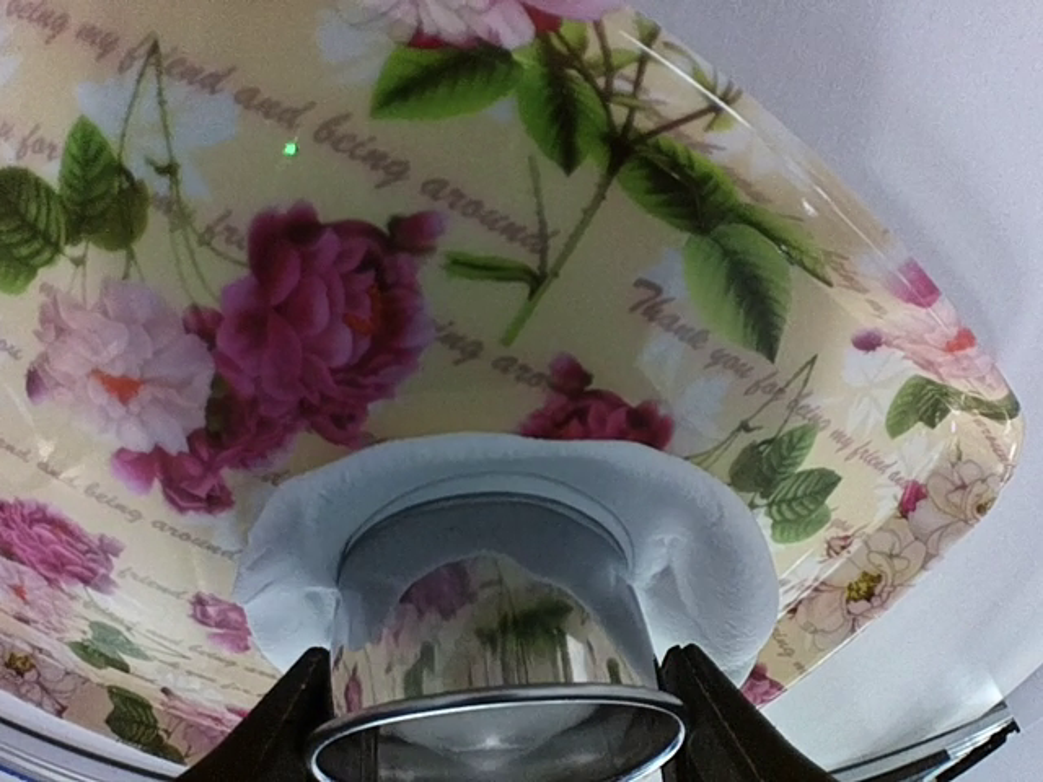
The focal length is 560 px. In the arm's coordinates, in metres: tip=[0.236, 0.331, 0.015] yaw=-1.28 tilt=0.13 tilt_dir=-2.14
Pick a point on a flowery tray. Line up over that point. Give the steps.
Flowery tray: at (305, 235)
Where the gripper would land: (522, 673)
Offset right in the picture: about -0.025 m
Offset up in the picture: about 0.075 m
Picture right, in the arm's axes = (cos(yaw), sin(yaw)) = (cos(-1.28), sin(-1.28)) = (0.287, -0.958)
Picture up, in the arm's axes = (-sin(yaw), cos(yaw)) = (0.958, 0.287)
Move = offset right * picture right + offset up * picture up = -0.025 * (0.287, -0.958) + 0.075 * (0.958, 0.287) = (0.065, 0.045) m
Target = tip + move = (0.236, 0.331) + (0.065, 0.045) = (0.301, 0.376) m
Distance to move = sqrt(0.065^2 + 0.045^2) = 0.079 m
Lined up already (within 0.02 m)? 0.079 >= 0.02, so no
